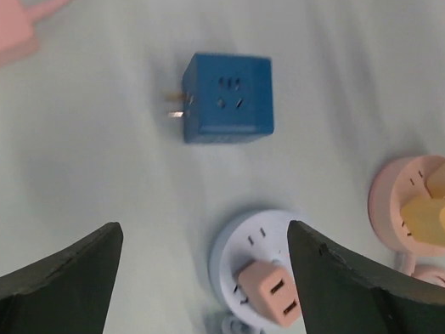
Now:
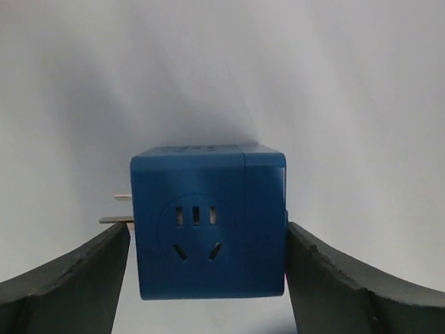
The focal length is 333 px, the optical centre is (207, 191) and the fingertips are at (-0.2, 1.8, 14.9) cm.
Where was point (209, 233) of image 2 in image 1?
[236, 93]
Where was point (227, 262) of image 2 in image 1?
[245, 109]
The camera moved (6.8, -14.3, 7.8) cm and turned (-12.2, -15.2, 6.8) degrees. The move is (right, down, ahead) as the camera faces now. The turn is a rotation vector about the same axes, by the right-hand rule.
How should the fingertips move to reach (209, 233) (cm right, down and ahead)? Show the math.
Same point in image 1: (236, 93)
Lens distortion: small
With the camera's turn undone = (236, 93) rotated by (12.2, 15.2, -6.8) degrees = (318, -9)
Parallax in y = -9 − 233 = -242 px
Pixels from centre = -9 − 191 = -200 px
Depth = (focal length × move down − pixels from centre × move ahead) ÷ parallax = (333 × (-14.3) − (-200) × 7.8) ÷ (-242) = (-4761.9 − (-1560)) ÷ (-242) = -3201.9 ÷ (-242) = 13.2 cm
Right of the camera = (x − centre x) × depth ÷ focal length = (209 − 207) × 13.2 ÷ 333 = 0.1 cm
Down from the camera = (y − centre y) × depth ÷ focal length = (233 − 191) × 13.2 ÷ 333 = 1.7 cm
Offset = (right, down, depth) − fingertips = (0.1, 1.7, 13.2) − (-0.2, 1.8, 14.9) = (0.3, -0.1, -1.7) cm
Would the fingertips close on that exact spot? maybe
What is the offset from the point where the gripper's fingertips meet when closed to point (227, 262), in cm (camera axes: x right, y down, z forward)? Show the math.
Same point in image 1: (245, 109)
Lens distortion: small
With the camera's turn undone = (245, 109) rotated by (12.2, 15.2, -6.8) degrees = (331, 9)
Parallax in y = 9 − 262 = -253 px
Pixels from centre = 9 − 191 = -182 px
Depth = (focal length × move down − pixels from centre × move ahead) ÷ parallax = (333 × (-14.3) − (-182) × 7.8) ÷ (-253) = (-4761.9 − (-1419.6)) ÷ (-253) = -3342.3 ÷ (-253) = 13.2 cm
Right of the camera = (x − centre x) × depth ÷ focal length = (227 − 207) × 13.2 ÷ 333 = 0.8 cm
Down from the camera = (y − centre y) × depth ÷ focal length = (262 − 191) × 13.2 ÷ 333 = 2.8 cm
Offset = (right, down, depth) − fingertips = (0.8, 2.8, 13.2) − (-0.2, 1.8, 14.9) = (1.0, 1.0, -1.7) cm
Would the fingertips close on that exact spot? yes
